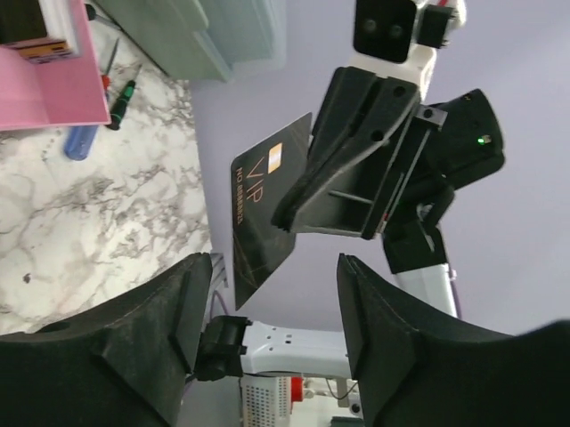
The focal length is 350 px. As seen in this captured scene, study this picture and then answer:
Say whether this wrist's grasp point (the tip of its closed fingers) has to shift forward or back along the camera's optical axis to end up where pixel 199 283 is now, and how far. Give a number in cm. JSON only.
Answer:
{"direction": "back", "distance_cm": 2.1}

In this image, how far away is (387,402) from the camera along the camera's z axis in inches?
2.96

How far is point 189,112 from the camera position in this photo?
2.319 feet

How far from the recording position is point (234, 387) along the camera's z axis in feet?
3.031

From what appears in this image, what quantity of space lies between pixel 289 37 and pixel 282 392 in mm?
861

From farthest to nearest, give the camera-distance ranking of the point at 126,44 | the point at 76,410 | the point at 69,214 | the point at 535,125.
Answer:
the point at 535,125 > the point at 126,44 > the point at 69,214 > the point at 76,410

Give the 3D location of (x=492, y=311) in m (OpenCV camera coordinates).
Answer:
(0.438, 0.202, 0.742)

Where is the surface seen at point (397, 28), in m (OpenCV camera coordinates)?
(0.069, -0.120, 0.218)

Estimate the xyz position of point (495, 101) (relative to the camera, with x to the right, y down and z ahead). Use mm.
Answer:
(377, -211, 628)

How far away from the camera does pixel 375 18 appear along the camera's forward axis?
0.725 feet

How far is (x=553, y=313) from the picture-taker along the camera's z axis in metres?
0.720

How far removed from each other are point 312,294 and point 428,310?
760 mm

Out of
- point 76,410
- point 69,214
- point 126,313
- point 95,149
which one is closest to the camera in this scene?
point 76,410

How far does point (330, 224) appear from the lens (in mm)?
209

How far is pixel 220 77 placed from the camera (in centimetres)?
59.2

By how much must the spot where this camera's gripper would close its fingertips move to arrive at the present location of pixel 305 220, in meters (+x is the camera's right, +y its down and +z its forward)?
(0.016, -0.018, 0.029)

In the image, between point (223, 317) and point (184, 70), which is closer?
point (223, 317)

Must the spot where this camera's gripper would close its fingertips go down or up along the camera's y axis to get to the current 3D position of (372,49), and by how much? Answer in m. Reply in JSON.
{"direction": "up", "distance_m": 0.132}

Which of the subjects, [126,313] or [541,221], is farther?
[541,221]

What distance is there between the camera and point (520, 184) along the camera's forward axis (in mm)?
660

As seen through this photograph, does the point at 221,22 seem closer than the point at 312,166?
No

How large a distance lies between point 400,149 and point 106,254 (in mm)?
389

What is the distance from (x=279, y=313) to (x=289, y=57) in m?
0.580

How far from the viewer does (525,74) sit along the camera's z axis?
0.607 meters

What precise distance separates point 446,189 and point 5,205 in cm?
39.7

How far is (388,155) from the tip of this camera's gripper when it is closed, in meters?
0.114

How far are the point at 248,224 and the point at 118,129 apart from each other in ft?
1.299
